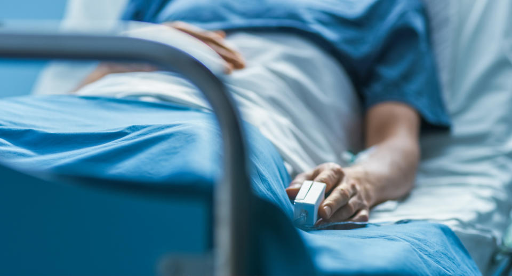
The estimated width of the white fingertip clip at (308,203) is 2.8 cm.
The camera's distance to the white fingertip clip at (308,203) comes out to 92.8 cm.
